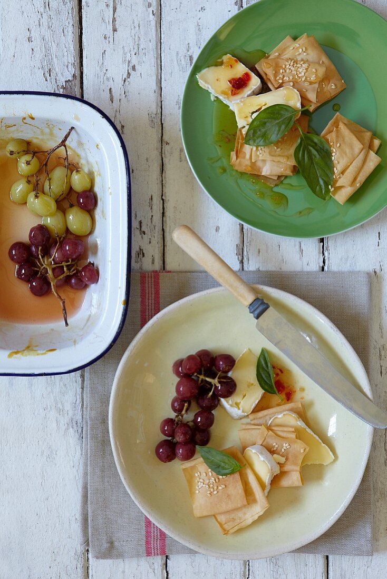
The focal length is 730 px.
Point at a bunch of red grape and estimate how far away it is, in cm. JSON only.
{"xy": [206, 396], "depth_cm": 65.5}
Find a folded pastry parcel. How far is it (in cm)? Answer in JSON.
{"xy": [350, 156], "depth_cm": 64.9}
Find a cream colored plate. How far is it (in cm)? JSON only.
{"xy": [155, 399], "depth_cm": 67.7}
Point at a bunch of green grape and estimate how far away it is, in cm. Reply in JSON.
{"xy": [52, 192], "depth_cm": 67.4}
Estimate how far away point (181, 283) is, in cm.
68.4
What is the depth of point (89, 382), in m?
0.684
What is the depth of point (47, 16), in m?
0.700
